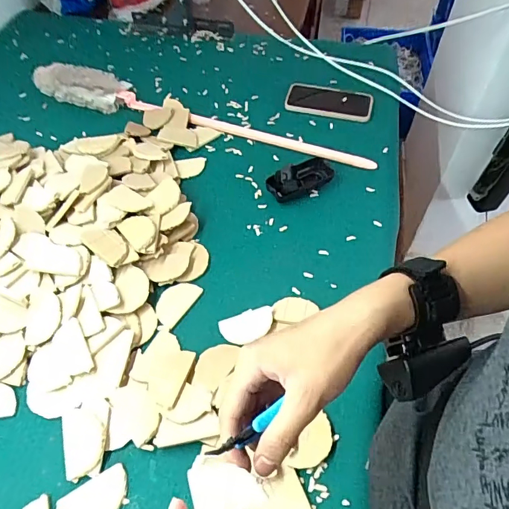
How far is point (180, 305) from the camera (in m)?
0.571
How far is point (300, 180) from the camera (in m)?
0.678
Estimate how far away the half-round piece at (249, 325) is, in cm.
55.0
